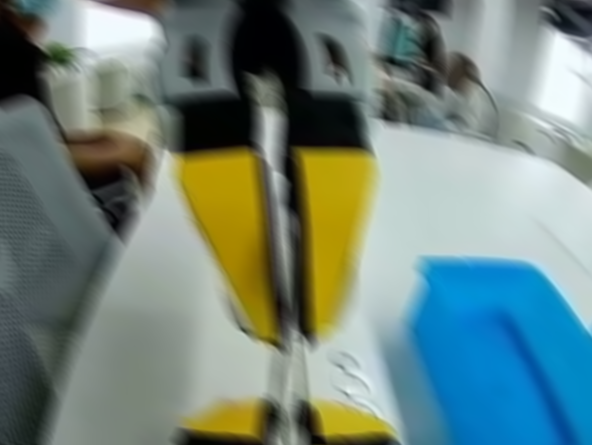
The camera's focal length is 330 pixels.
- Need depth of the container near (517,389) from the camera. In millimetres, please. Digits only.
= 179
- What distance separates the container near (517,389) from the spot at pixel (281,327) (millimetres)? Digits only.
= 215
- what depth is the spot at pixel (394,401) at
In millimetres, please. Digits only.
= 175
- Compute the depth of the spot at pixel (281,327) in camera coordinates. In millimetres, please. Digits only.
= 75
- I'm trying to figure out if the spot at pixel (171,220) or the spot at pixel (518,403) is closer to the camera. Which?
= spot at pixel (518,403)
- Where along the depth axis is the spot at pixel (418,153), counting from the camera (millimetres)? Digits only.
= 633
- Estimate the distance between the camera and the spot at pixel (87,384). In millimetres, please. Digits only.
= 154
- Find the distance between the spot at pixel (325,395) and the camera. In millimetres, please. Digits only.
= 176
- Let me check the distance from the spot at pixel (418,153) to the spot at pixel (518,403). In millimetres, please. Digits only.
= 542
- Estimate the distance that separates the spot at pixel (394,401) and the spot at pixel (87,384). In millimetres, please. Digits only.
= 190
